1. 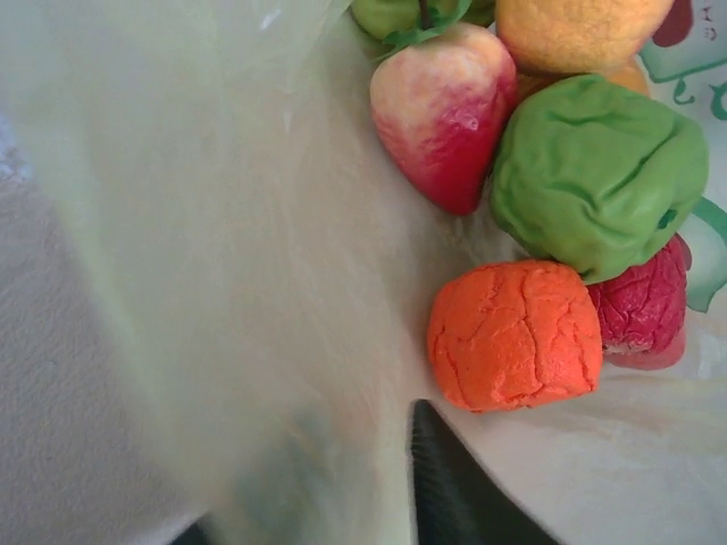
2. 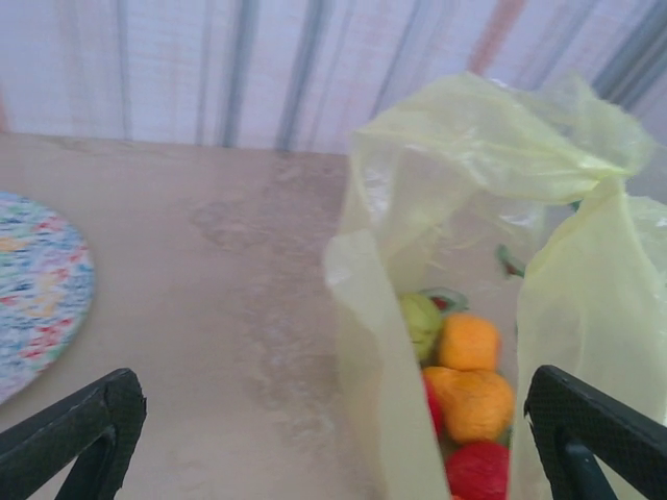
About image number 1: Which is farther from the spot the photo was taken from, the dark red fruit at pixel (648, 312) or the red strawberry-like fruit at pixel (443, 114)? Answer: The dark red fruit, it's more distant.
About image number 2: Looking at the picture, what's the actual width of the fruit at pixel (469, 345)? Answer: The fruit at pixel (469, 345): about 5.5 cm.
